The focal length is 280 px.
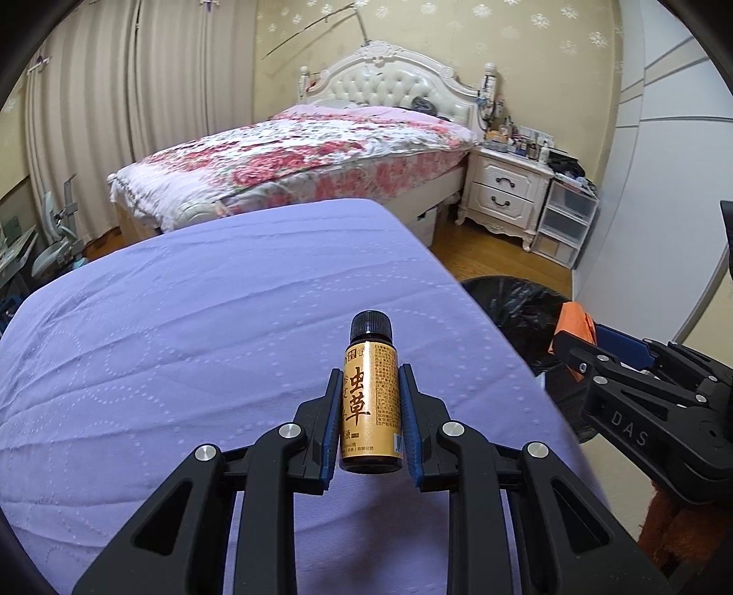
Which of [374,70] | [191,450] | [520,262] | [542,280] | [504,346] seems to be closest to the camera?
[191,450]

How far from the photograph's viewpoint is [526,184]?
4.516 ft

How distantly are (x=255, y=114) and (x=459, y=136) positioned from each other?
2464 millimetres

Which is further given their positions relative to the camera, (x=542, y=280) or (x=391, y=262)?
(x=542, y=280)

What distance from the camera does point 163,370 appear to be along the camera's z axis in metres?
0.172

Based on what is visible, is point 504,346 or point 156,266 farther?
point 156,266

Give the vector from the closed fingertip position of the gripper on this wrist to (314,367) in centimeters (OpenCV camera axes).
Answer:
(-3.8, 0.6, 5.6)

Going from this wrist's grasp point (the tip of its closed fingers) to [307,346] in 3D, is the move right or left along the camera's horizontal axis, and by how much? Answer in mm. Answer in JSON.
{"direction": "left", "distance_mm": 46}

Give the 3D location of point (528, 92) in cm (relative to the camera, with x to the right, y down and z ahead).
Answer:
(111.0, -150.8, 128.9)

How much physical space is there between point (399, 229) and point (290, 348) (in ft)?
0.689

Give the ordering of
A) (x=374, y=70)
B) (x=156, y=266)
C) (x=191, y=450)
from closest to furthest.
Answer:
(x=191, y=450) → (x=156, y=266) → (x=374, y=70)

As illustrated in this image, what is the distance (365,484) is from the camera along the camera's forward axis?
13.0 centimetres

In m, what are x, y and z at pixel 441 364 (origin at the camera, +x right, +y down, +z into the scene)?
(0.050, 0.040, 0.191)

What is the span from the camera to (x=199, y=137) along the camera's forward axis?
2047 mm

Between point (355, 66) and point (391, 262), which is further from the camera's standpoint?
point (355, 66)

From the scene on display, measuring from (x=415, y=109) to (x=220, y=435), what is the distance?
221.2 centimetres

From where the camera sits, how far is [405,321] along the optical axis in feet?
0.727

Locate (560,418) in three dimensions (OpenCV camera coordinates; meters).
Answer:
(0.135, 0.079, 0.155)

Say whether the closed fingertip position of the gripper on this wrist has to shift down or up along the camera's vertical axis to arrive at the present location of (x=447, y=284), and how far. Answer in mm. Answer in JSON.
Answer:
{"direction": "up", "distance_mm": 57}

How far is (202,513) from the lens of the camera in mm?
41

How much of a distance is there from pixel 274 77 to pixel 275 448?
11.871 ft

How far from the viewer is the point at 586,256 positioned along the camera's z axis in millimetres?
1308

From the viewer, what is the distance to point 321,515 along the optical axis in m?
0.116

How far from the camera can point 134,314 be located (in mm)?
214

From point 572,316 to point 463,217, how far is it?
1.772 m

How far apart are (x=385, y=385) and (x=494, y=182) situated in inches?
69.60

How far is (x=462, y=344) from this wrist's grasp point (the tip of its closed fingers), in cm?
10.3
